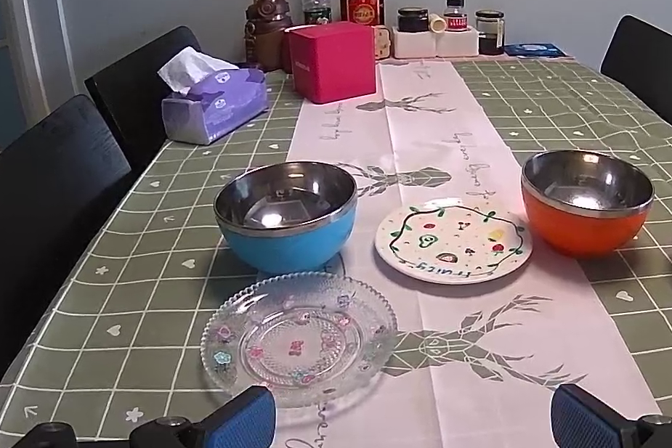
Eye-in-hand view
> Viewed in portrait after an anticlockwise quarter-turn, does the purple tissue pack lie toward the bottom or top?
bottom
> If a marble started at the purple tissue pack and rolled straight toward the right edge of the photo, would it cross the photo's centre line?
yes
